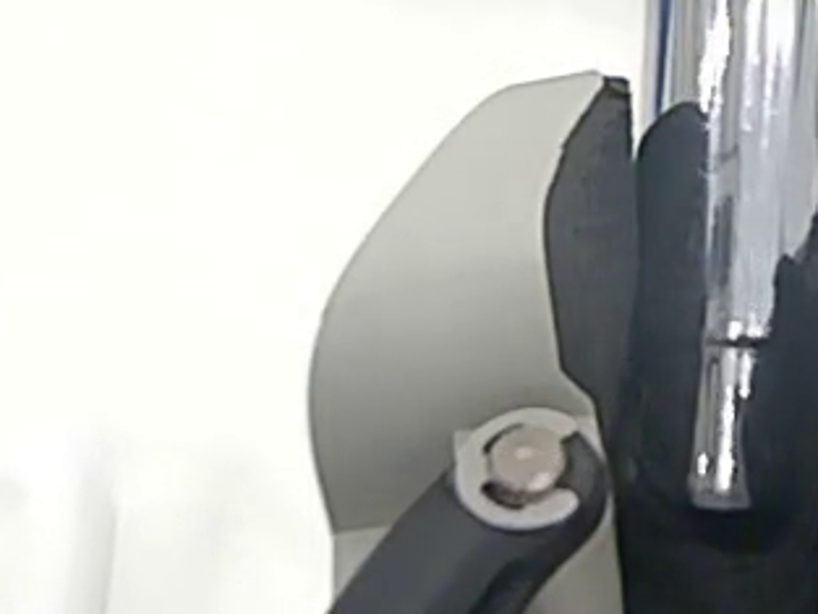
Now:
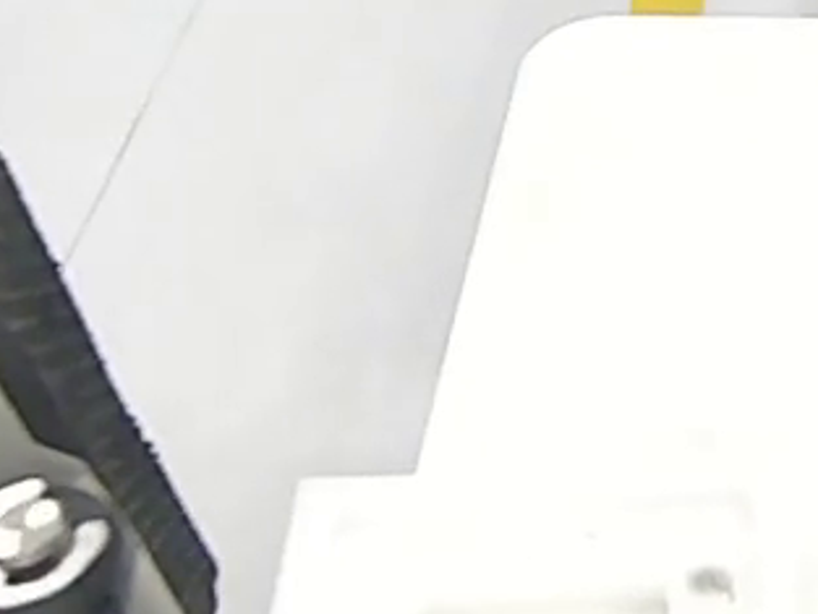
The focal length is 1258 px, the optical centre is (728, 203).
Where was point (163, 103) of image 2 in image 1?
out of view
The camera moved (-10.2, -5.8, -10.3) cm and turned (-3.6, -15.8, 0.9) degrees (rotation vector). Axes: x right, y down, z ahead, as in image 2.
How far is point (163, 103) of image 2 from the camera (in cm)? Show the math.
In image 1: out of view, so can't triangulate
Depth by eye: about 162.0 cm
